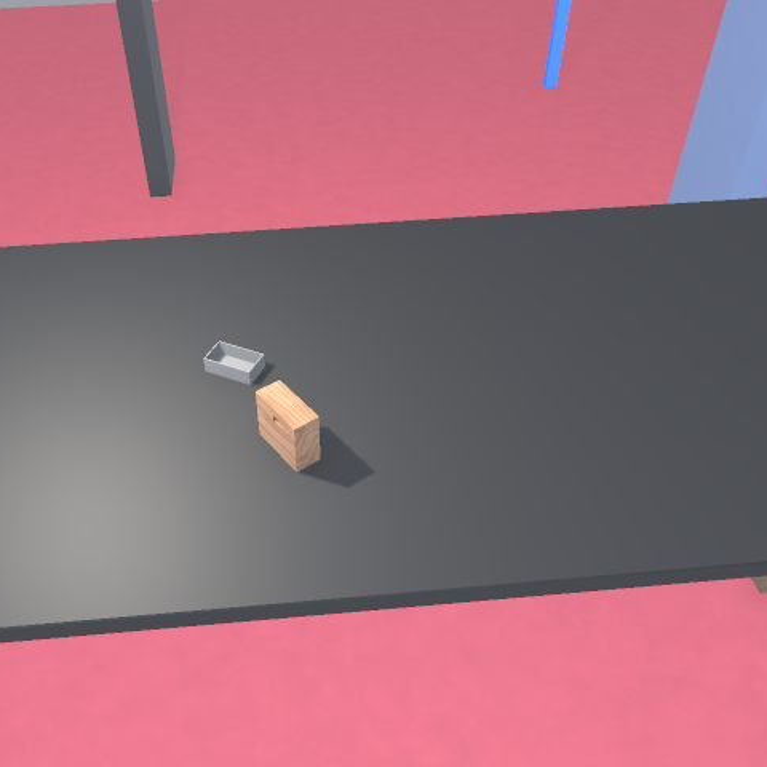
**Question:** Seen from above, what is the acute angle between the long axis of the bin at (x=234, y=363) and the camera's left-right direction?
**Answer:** 22°

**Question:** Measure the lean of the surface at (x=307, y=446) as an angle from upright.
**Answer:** 0°

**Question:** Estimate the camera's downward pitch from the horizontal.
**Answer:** 42°

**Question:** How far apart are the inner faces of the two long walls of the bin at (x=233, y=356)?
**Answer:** 1.6 inches

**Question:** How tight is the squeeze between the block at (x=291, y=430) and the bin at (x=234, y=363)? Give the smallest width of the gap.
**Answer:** 3.6 inches

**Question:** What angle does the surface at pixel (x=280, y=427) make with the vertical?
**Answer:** 3°

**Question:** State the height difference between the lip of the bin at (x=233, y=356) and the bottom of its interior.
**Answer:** 0.9 inches

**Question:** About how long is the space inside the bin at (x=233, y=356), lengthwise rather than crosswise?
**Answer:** 2.9 inches

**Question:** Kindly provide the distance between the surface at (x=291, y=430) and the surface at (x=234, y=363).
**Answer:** 9.6 inches

